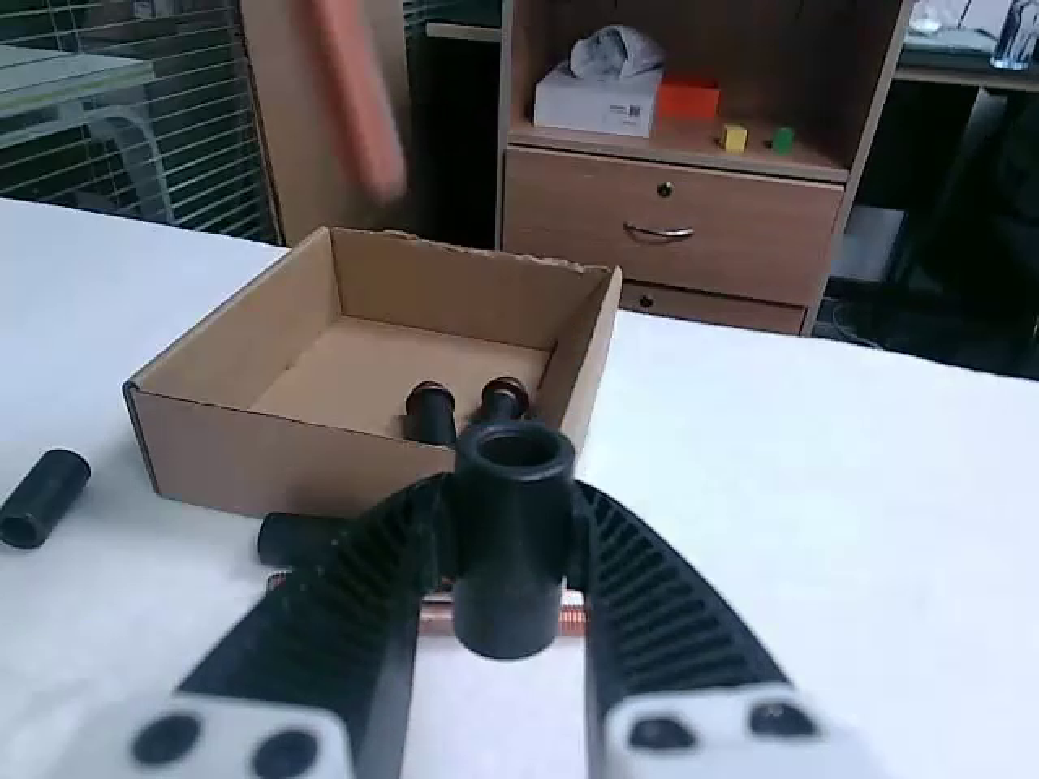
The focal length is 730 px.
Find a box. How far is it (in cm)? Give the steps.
Position in the image: (572, 104)
Edge pixels: (537, 91), (654, 104)
Size in pixels = √((654 - 537)² + (104 - 91)²) = 118 px
Actual size ≈ 20.9 cm
Depth = focal length · actual size / size in pixels = 730 · 20.9 / 118 = 129.3 cm
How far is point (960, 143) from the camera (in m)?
1.856
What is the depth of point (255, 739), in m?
0.073
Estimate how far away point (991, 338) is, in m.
2.127
